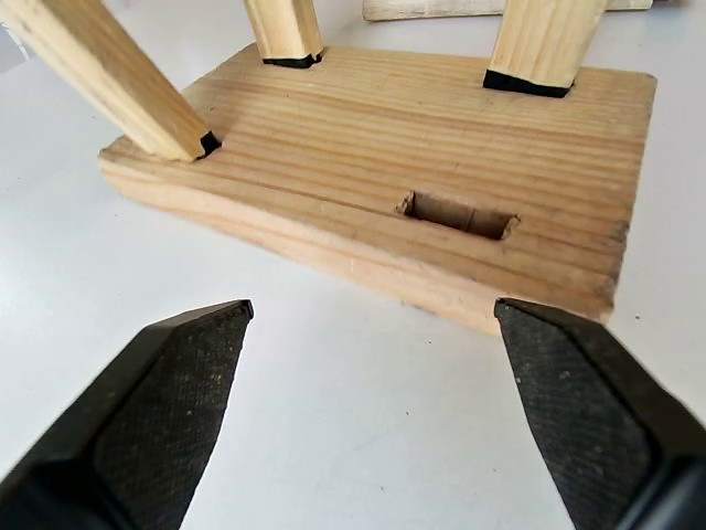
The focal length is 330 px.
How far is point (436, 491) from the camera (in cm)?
10.6
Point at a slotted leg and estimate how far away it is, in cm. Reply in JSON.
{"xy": [285, 27], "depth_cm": 22.3}
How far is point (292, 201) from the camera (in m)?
0.154
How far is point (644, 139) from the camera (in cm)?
15.0
